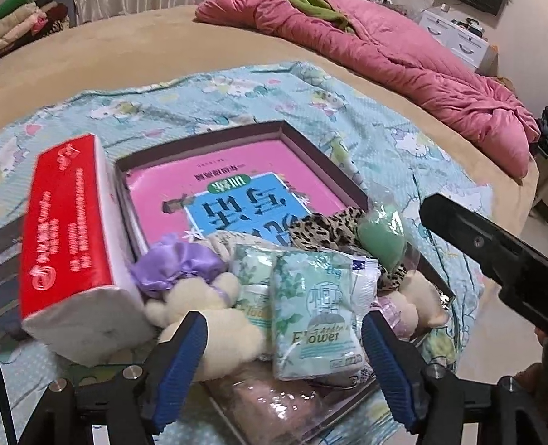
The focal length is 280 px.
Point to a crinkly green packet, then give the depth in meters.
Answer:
[317, 316], 0.144 meters

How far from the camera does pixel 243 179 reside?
1.030ft

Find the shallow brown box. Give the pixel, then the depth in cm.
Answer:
(325,162), 32.6 cm

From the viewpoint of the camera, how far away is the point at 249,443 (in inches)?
4.90

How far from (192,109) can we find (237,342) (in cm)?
38.7

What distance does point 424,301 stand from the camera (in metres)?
0.199

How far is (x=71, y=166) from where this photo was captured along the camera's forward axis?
183 mm

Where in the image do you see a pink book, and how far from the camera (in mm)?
[244,180], 312 mm

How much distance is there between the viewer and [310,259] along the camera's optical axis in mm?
162

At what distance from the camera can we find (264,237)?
0.868 ft

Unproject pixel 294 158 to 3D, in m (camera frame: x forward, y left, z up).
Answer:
(0.355, -0.026, 0.084)

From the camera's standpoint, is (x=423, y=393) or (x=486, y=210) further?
(x=486, y=210)

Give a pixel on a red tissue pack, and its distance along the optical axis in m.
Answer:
(71,239), 0.139 m

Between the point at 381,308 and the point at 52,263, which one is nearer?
the point at 52,263

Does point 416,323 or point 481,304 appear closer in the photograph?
point 416,323

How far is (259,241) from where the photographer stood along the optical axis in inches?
8.77

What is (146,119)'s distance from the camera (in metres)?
0.381

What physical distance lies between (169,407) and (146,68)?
664 millimetres

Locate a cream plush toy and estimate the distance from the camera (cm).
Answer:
[203,302], 15.1 cm

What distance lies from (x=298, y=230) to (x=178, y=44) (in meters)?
0.746

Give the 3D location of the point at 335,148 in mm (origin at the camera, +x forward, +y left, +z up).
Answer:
(362, -82, 101)

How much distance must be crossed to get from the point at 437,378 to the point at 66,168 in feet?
0.878
